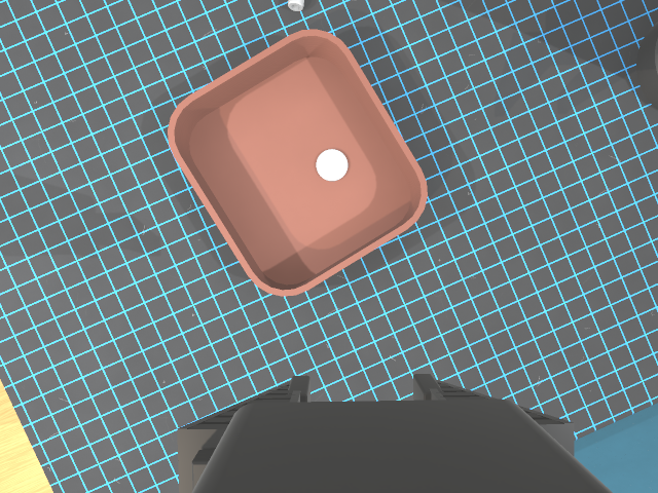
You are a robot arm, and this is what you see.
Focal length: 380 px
The scene depth at the coin at 331,164 is 300 millimeters.
The scene depth at pixel 197,251 is 304 millimeters.
The scene depth at the tray at 275,154 is 301 millimeters.
